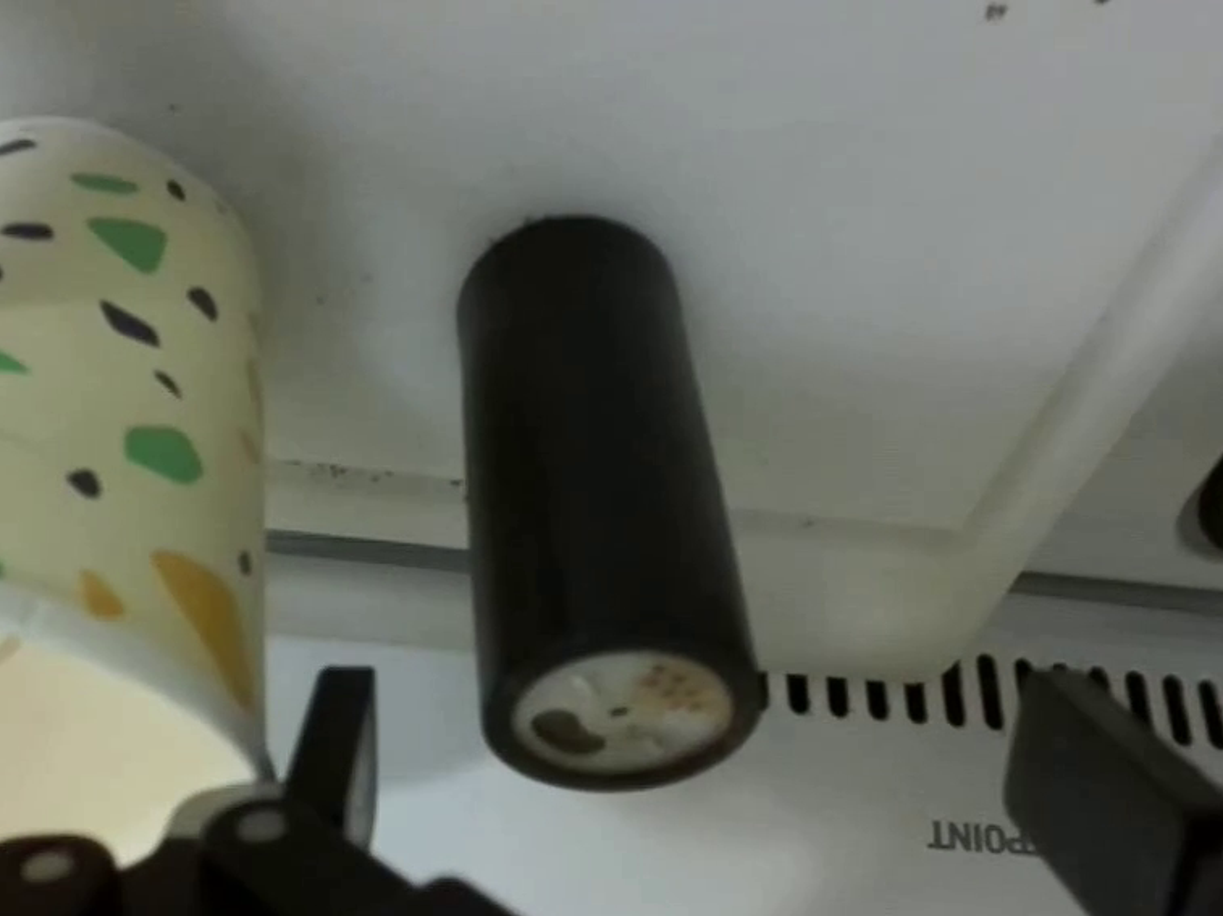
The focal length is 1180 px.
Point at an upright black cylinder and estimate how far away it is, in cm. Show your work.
Position in the image: (605, 469)
Edges: (469, 533), (716, 476)
Span in pixels = √((716 - 469)² + (533 - 476)²) = 253 px
Physical span ≈ 3.7 cm
Depth = focal length · physical span / span in pixels = 1180 · 3.7 / 253 = 17.3 cm
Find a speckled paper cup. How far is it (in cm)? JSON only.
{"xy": [55, 356], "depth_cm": 14.5}
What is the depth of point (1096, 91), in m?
0.19
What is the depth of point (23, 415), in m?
0.14
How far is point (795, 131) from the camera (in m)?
0.20
